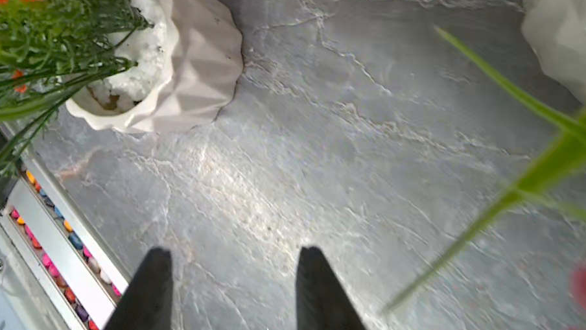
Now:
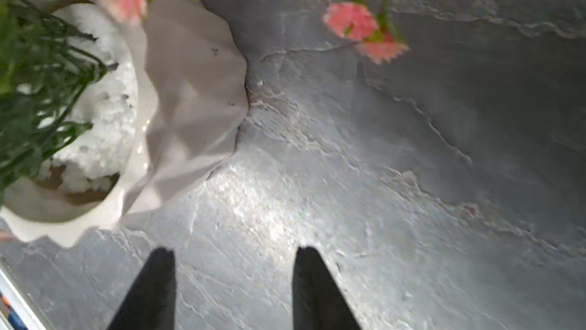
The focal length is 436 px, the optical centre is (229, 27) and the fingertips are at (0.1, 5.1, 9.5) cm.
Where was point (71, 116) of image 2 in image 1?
[125, 52]
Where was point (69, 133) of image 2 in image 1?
[123, 65]
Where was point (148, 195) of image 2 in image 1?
[172, 102]
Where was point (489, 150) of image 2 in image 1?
[402, 85]
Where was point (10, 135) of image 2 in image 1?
[85, 50]
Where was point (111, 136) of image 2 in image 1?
[149, 70]
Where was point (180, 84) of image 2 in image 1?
[193, 33]
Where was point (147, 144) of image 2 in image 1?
[171, 63]
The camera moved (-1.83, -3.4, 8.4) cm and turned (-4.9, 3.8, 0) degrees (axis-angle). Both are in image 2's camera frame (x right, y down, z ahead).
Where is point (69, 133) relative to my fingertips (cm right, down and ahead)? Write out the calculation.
Same point in image 1: (123, 65)
Lens distortion: small
With the camera's turn undone = (123, 65) rotated by (4.9, -3.8, 0) degrees = (92, 28)
Shift in y = 28 − 133 = -105 px
Pixels from centre = 28 − 27 = 1 px
Depth = (focal length × move down − pixels from centre × move ahead) / shift = (436 × (-3.4) − 1 × 8.4) / (-105) = (-1482.4 − 8.4) / (-105) = -1490.8 / (-105) = 14.2 cm
Right of the camera ≈ -5.2 cm
Down from the camera ≈ 3.2 cm
Offset = (right, down, depth) − fingertips = (-5.2, 3.2, 14.2) − (0.1, 5.1, 9.5) = (-5.3, -1.9, 4.7) cm
Between the fingers? no
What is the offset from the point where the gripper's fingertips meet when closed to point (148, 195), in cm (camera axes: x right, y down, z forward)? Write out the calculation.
Same point in image 1: (172, 102)
Lens distortion: small
With the camera's turn undone = (172, 102) rotated by (4.9, -3.8, 0) degrees = (143, 65)
Shift in y = 65 − 195 = -130 px
Pixels from centre = 65 − 27 = 38 px
Depth = (focal length × move down − pixels from centre × move ahead) / shift = (436 × (-3.4) − 38 × 8.4) / (-130) = (-1482.4 − 319.2) / (-130) = -1801.6 / (-130) = 13.9 cm
Right of the camera ≈ -2.6 cm
Down from the camera ≈ 5.0 cm
Offset = (right, down, depth) − fingertips = (-2.6, 5.0, 13.9) − (0.1, 5.1, 9.5) = (-2.7, -0.1, 4.4) cm
Between the fingers? no
